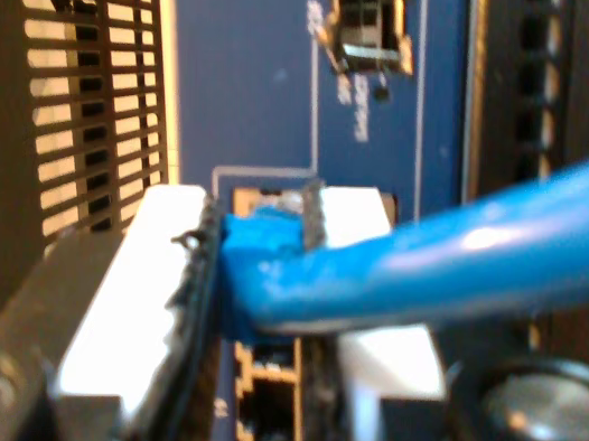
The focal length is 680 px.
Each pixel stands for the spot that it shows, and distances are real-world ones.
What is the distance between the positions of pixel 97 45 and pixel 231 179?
1.097ft

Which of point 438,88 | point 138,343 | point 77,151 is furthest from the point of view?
point 77,151

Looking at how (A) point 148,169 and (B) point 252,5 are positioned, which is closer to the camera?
(B) point 252,5

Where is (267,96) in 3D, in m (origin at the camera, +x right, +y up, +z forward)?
(-0.004, 0.019, 0.106)

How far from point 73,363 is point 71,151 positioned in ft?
1.12

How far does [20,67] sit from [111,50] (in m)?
0.11

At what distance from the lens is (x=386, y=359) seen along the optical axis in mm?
67

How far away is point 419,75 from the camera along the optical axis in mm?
101

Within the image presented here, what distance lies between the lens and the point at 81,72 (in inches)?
15.42

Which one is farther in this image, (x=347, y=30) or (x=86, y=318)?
(x=347, y=30)

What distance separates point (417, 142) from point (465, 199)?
0.01 metres

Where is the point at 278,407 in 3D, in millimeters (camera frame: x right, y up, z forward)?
(-3, -32, 119)

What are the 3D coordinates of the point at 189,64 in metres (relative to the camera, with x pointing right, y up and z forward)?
(-0.016, 0.025, 0.107)

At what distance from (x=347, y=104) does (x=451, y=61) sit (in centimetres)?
1.6

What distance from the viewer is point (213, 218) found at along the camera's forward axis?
0.308 feet

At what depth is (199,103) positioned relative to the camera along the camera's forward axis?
0.11 metres

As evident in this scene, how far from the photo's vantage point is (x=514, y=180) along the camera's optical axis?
0.09 m

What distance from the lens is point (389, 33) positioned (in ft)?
0.33

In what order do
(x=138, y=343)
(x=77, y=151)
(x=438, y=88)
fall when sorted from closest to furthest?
1. (x=138, y=343)
2. (x=438, y=88)
3. (x=77, y=151)

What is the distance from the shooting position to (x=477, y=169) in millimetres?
95

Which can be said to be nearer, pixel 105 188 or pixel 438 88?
pixel 438 88

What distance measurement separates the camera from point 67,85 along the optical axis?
1.237 ft
